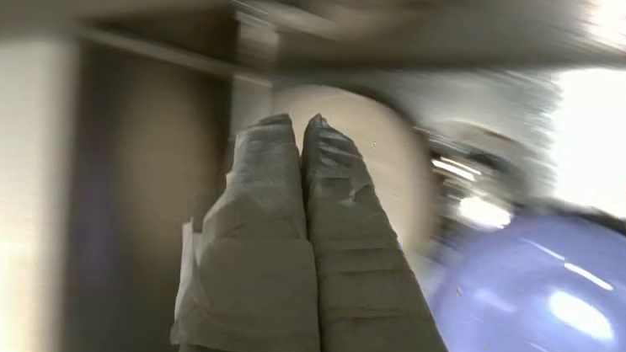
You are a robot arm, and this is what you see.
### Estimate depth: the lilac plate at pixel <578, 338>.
16.0 inches

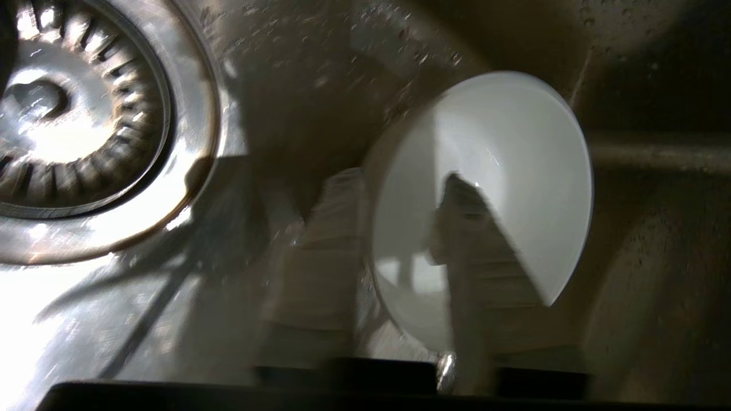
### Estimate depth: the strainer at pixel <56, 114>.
4.6 inches

